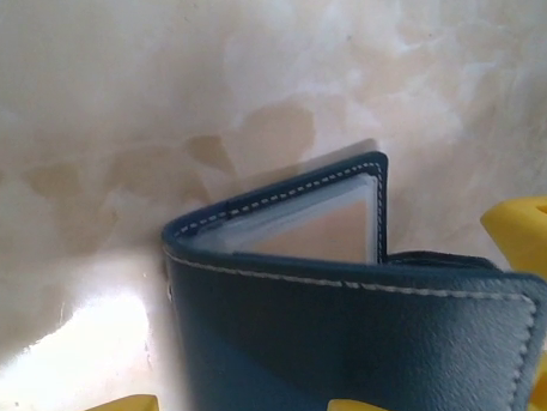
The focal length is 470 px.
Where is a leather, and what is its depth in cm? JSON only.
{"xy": [430, 337], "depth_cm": 9.1}
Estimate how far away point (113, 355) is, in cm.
11.6
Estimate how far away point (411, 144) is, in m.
0.159
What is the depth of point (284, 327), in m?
0.098
